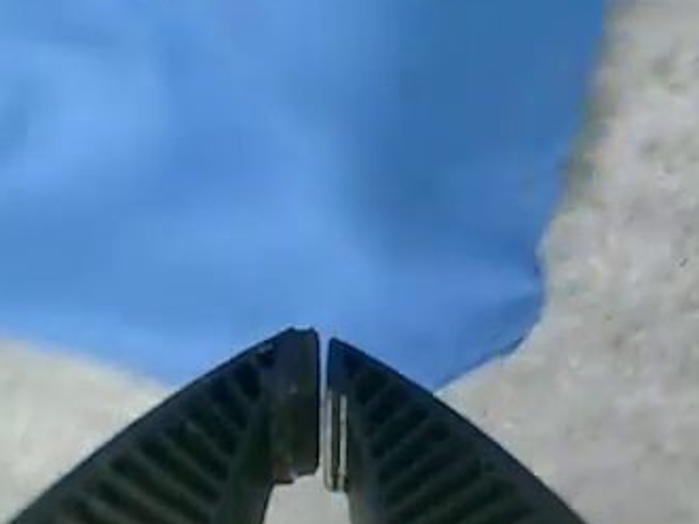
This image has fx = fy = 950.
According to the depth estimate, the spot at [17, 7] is 158 millimetres from the camera.
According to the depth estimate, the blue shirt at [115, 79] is 160 millimetres from the camera.
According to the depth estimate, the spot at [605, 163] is 172 millimetres from the camera.
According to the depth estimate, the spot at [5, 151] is 173 millimetres from the camera.
